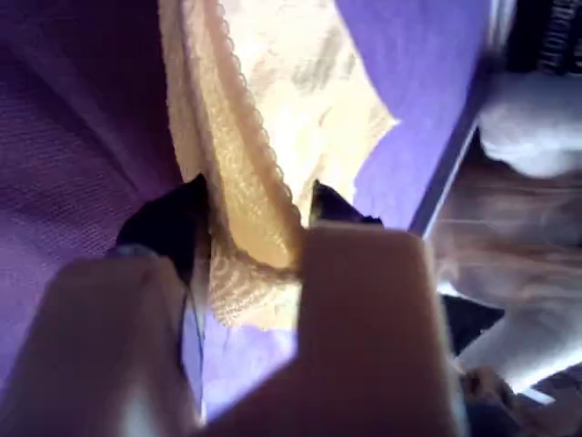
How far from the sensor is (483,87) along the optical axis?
2.258ft

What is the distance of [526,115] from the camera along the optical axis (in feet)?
2.179

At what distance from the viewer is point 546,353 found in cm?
80.3
